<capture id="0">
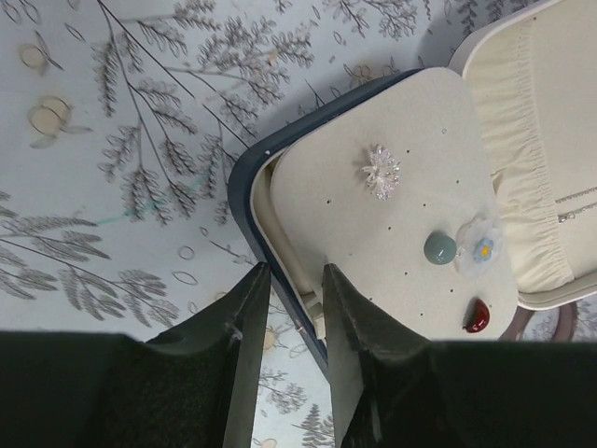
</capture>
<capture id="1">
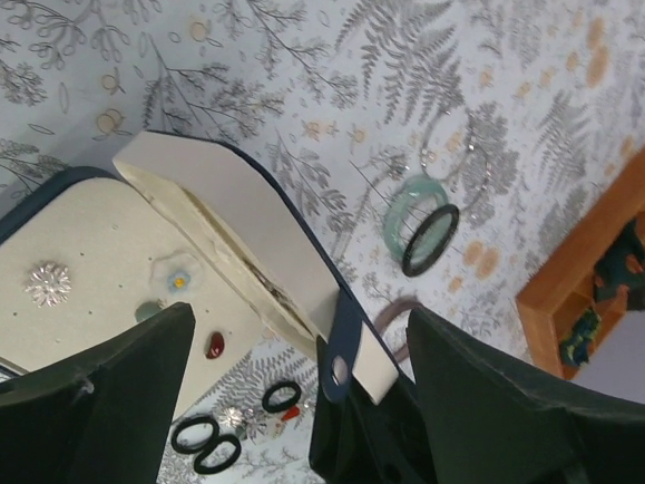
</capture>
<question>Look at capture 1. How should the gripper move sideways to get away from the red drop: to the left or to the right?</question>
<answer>right</answer>
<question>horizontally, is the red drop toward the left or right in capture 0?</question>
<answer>right</answer>
